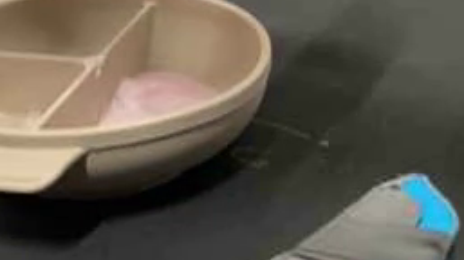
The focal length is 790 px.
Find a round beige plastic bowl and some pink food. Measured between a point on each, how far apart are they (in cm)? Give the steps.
Round beige plastic bowl: pixel (11, 89), depth ~ 40.3 cm
Pink food: pixel (159, 92), depth ~ 41.9 cm
Difference across the image ~ 7.2 cm
Depth difference = 41.9 - 40.3 = 1.6 cm
Total distance = sqrt(difference across the image**2 + depth difference**2) = sqrt(7.2**2 + 1.6**2) = 7.4 cm
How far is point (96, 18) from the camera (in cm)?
45.3
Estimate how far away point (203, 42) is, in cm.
44.3
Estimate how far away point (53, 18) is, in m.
0.44
